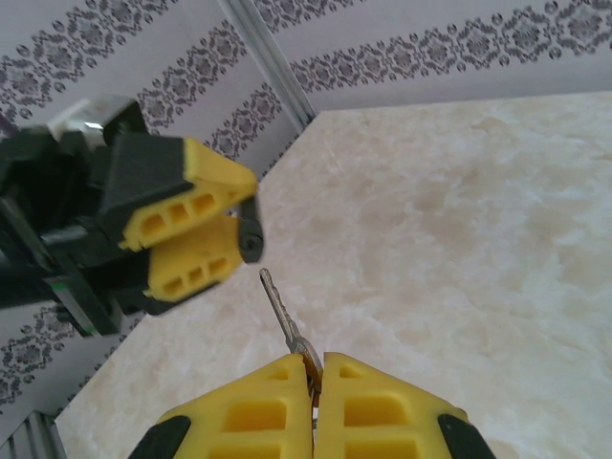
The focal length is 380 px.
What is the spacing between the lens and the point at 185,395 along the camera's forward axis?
0.451 metres

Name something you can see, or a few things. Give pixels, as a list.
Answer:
- silver key (278, 308)

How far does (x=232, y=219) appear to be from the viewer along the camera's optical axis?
0.208 meters

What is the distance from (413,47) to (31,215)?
22.57 inches

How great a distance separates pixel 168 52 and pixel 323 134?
0.303m

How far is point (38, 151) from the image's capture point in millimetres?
145

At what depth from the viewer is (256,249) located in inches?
7.33

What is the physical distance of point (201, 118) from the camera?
695 mm

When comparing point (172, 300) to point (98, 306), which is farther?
point (172, 300)

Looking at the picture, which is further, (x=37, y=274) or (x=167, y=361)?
(x=167, y=361)

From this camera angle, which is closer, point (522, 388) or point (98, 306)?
point (98, 306)

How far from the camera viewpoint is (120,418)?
48.0 centimetres

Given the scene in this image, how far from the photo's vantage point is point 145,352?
1.791 feet

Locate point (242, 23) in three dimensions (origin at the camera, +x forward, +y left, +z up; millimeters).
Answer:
(700, 120, 394)

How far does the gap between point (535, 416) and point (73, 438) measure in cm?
55.2

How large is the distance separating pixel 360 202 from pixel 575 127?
262 millimetres

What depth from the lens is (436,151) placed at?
1.688 feet

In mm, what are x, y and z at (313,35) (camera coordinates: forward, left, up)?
(663, -12, 350)
